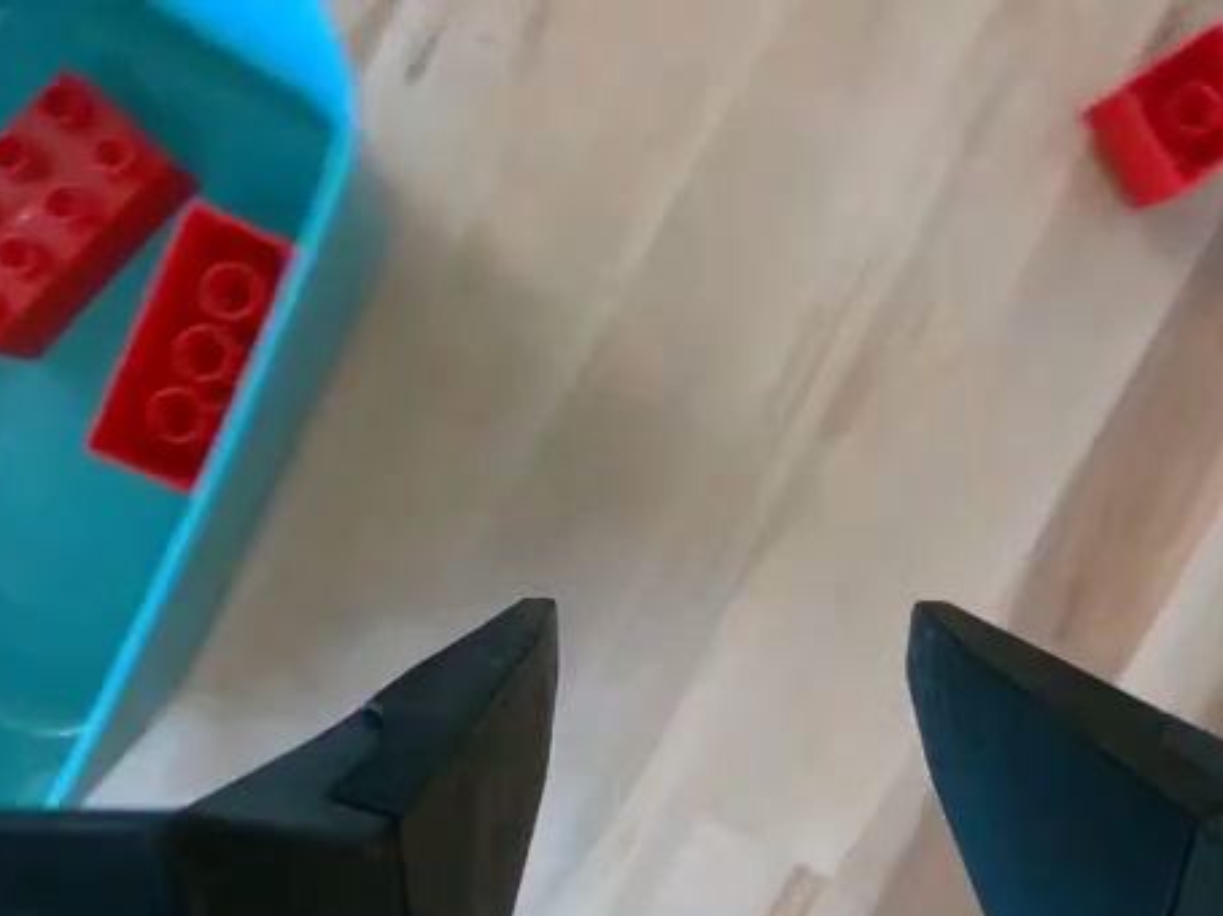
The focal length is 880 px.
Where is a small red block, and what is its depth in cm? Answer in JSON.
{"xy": [1181, 114], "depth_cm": 22.5}
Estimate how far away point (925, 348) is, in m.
0.24
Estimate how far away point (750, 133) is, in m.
0.23
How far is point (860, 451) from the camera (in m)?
0.24
